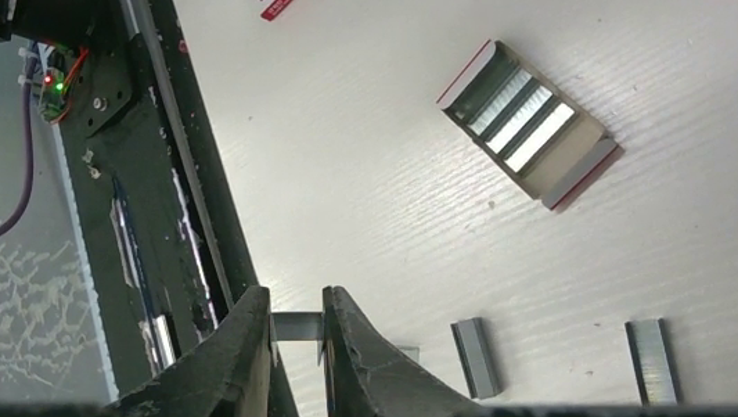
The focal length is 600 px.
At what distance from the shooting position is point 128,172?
0.43 m

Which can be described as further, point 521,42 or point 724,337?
point 521,42

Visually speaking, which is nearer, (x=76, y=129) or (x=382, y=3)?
(x=382, y=3)

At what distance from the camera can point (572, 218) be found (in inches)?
10.72

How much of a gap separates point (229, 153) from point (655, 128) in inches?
9.55

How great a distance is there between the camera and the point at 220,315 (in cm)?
38.0

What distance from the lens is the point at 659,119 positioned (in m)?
0.26

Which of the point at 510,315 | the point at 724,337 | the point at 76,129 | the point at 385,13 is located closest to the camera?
the point at 724,337

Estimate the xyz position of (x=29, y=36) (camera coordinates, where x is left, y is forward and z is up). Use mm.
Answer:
(253, 423, 129)

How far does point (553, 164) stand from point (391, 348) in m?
0.19

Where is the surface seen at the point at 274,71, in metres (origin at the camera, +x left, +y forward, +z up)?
(0.059, 0.368, 0.085)

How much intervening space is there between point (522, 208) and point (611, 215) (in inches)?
1.46

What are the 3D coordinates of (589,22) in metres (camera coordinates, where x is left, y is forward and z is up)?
(-0.095, 0.275, 0.081)

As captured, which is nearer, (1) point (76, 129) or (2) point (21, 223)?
(1) point (76, 129)

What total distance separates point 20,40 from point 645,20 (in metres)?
0.52

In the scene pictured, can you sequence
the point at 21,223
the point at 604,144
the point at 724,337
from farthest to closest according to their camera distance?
1. the point at 21,223
2. the point at 604,144
3. the point at 724,337

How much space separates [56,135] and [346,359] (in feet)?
1.57

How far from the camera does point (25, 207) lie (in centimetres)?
50.4

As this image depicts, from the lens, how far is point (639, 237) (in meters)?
0.26

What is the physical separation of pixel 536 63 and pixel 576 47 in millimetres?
18

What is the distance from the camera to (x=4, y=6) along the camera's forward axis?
37.6 centimetres

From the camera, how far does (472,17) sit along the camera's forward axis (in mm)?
303

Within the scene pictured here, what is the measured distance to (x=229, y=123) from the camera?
1.268 feet
